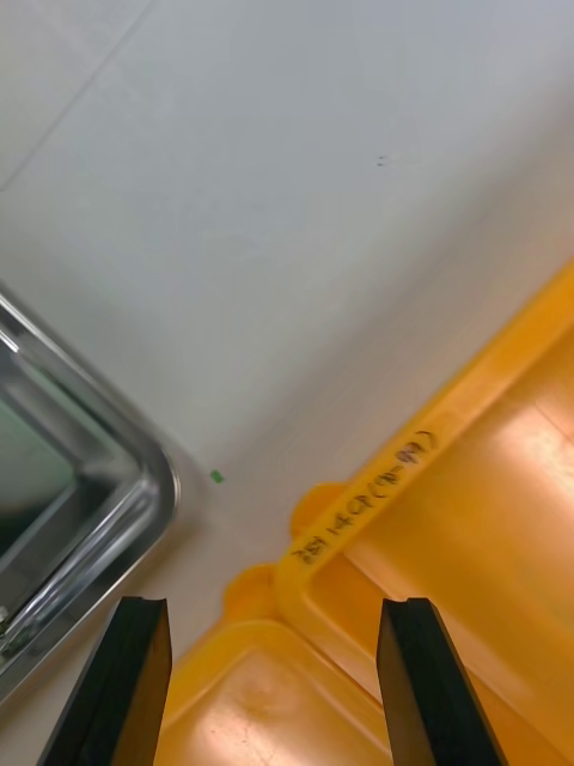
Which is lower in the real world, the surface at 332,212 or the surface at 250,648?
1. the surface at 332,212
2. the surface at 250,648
1.

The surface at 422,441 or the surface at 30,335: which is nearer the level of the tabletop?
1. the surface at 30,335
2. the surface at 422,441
1.

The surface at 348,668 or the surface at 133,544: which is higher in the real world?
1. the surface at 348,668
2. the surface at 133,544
1.

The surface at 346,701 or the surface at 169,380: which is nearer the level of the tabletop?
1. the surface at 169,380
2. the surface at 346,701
1.

